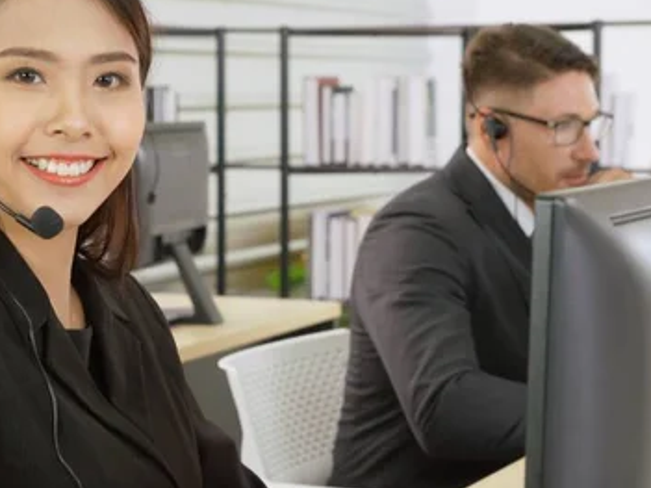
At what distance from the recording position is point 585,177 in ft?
9.72

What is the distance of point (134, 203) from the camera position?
5.94ft

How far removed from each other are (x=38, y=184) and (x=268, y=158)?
4405 mm

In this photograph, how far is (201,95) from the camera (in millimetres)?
5469

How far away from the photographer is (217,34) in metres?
5.10

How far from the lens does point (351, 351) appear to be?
108 inches

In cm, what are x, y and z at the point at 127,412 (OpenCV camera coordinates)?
(-21, 18, 161)

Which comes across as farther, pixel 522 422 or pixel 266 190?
pixel 266 190

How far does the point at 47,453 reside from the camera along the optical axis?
4.83 ft

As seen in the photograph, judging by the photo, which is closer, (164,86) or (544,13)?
(164,86)

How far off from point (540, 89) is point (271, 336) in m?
1.43

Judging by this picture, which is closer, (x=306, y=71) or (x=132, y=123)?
(x=132, y=123)

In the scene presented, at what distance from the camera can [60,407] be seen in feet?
4.96

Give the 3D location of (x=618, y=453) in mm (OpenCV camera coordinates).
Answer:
(207, 148, 1104)

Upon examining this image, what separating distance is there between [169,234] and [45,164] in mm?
2622

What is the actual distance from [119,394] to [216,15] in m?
4.09

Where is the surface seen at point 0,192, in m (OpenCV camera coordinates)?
(-0.32, -0.05, 1.53)

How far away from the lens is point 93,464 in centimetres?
151

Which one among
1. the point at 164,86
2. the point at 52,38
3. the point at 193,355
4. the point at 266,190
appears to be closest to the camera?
the point at 52,38

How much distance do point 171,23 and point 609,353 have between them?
434cm

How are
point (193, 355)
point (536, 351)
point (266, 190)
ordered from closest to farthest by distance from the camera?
point (536, 351) → point (193, 355) → point (266, 190)

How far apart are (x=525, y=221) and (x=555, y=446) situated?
174 centimetres

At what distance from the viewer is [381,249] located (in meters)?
2.68
